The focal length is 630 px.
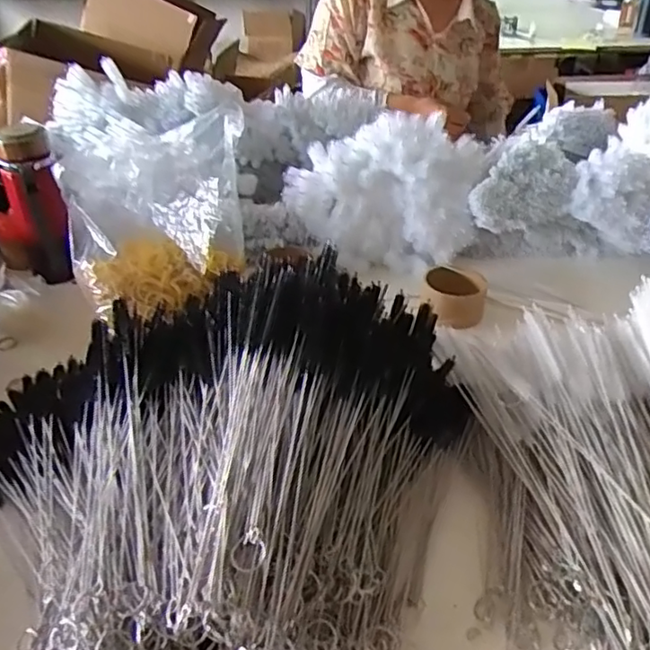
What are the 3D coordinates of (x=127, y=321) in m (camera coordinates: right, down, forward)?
(-0.181, -0.003, 0.576)

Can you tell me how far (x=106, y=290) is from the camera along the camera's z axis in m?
0.730

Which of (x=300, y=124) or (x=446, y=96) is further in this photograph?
(x=446, y=96)

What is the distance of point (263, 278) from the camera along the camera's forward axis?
576mm

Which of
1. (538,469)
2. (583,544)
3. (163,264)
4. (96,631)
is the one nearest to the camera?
(96,631)

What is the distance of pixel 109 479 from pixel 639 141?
0.825 metres

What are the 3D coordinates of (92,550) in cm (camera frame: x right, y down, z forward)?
(-17.2, 16.7, 46.5)

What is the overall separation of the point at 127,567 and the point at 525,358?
393 mm

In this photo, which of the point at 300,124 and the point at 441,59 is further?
the point at 441,59

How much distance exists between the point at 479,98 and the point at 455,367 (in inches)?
35.74

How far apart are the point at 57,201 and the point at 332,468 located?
51.9 centimetres

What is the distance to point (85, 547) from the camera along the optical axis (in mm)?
468

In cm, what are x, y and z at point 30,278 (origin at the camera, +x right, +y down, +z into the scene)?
(-38.5, -6.0, 82.5)

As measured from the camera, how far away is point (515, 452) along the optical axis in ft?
1.833

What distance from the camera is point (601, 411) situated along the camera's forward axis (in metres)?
0.543

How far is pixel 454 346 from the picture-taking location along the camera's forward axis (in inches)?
24.87

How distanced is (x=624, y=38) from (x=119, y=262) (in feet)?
6.763

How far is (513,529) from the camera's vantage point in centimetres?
52.0

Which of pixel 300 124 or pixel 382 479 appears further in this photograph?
pixel 300 124

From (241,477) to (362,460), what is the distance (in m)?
0.106

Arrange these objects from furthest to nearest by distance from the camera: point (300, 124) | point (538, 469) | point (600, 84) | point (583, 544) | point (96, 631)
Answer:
point (600, 84) → point (300, 124) → point (538, 469) → point (583, 544) → point (96, 631)

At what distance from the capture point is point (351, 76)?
1224 mm

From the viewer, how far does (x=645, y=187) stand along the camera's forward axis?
825 mm
